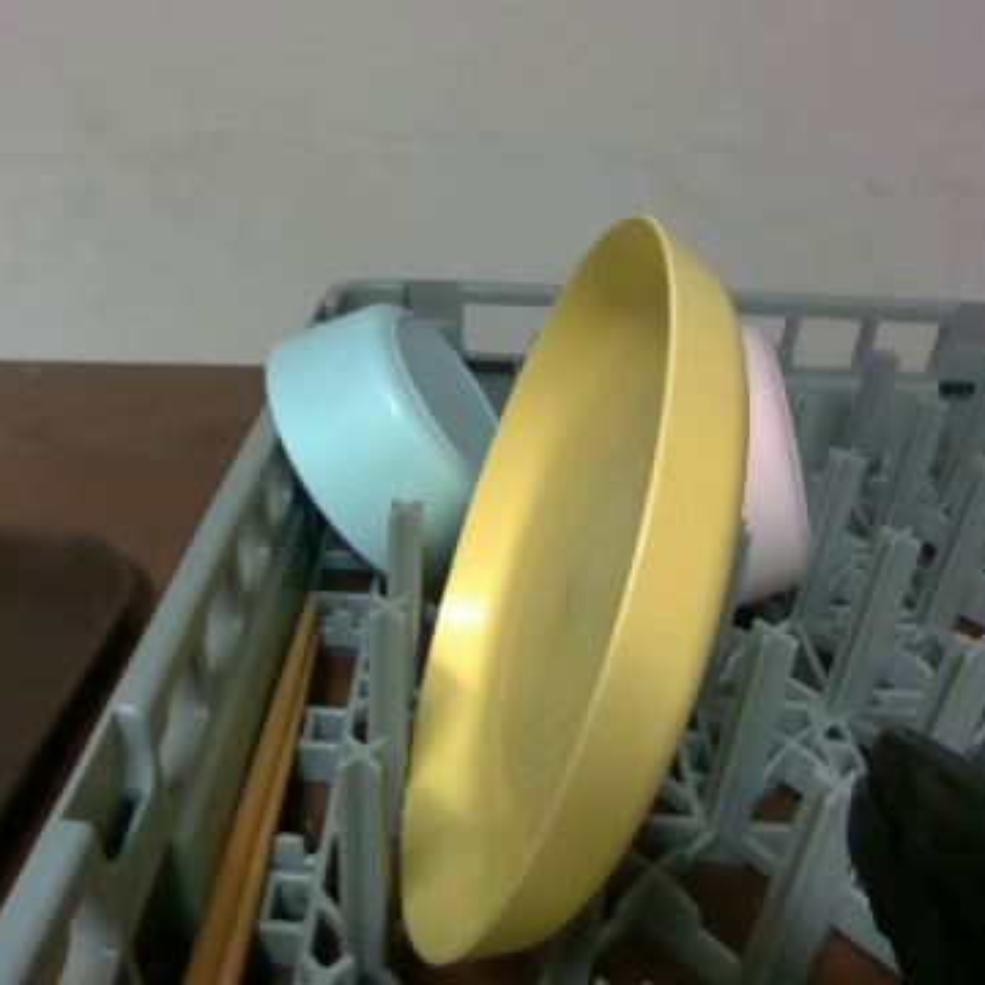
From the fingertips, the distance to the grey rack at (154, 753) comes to 5 inches.
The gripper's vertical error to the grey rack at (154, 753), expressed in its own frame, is 3 inches down.
